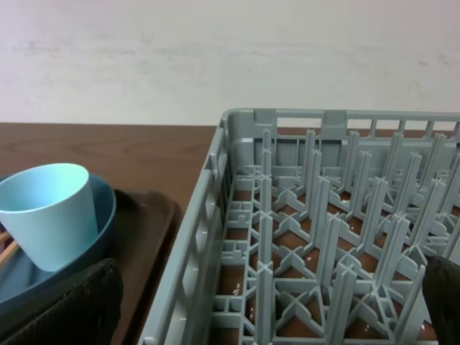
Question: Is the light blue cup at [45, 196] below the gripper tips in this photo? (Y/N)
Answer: N.

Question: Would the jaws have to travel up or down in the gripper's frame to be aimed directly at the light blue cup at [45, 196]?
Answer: Down.

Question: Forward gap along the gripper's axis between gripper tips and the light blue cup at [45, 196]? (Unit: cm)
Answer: 18.8 cm.

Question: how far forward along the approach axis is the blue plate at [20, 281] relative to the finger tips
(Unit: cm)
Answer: 14.3 cm.

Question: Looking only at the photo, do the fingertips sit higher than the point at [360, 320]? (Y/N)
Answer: Y.

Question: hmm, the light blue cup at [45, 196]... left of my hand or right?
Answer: Left.

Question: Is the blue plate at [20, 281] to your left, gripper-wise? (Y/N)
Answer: Y.

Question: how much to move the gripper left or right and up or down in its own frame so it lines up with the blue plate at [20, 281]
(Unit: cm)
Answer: 22.7 cm left and 14.0 cm down.

